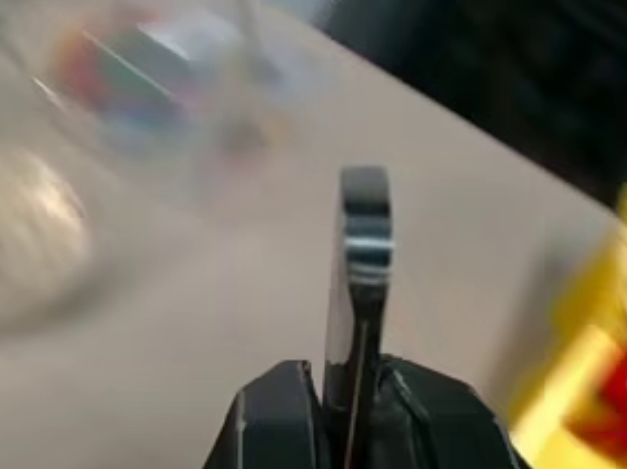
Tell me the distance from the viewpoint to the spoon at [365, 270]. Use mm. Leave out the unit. 69
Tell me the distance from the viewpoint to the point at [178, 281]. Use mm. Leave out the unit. 384
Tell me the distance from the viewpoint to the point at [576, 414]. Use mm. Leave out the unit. 379
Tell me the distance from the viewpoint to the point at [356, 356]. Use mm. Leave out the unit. 72
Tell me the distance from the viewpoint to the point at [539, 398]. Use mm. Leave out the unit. 341
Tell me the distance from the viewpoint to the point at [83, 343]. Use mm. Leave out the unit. 335
